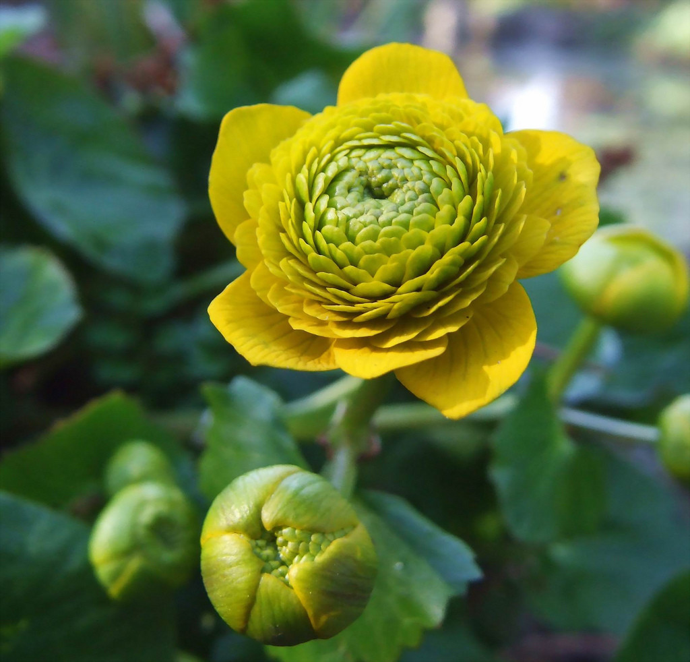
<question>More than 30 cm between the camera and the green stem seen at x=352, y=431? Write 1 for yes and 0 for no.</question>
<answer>0</answer>
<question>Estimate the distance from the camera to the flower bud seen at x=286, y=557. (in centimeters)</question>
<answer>Approximately 9.0 cm.</answer>
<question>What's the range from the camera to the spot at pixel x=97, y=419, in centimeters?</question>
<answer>Approximately 13.0 cm.</answer>
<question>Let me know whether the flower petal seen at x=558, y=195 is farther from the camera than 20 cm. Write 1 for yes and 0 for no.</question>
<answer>0</answer>
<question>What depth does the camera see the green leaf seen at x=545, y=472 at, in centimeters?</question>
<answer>Approximately 13.1 cm.</answer>
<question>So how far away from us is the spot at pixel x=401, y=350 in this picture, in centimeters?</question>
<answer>Approximately 8.8 cm.</answer>
